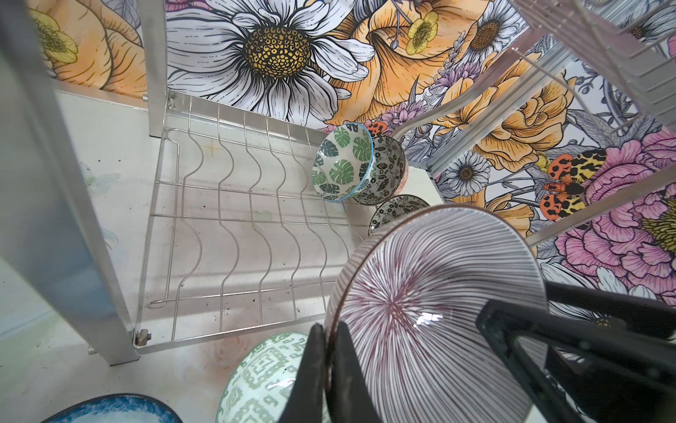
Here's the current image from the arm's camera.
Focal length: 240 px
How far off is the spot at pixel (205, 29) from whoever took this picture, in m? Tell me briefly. The depth of the spot at pixel (205, 29) is 0.331 metres.
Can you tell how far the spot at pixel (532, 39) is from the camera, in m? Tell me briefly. Looking through the camera, the spot at pixel (532, 39) is about 0.285 metres away.
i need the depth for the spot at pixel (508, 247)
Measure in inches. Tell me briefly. In this image, the depth of the spot at pixel (508, 247) is roughly 4.9 inches.
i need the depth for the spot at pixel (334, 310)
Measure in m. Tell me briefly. Seen from the camera, the spot at pixel (334, 310) lies at a depth of 0.089 metres.
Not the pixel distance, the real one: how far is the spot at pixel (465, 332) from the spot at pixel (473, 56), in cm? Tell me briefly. Straight-line distance, the spot at pixel (465, 332) to the spot at pixel (473, 56): 54.5 centimetres.
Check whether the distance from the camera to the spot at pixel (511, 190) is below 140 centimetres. yes
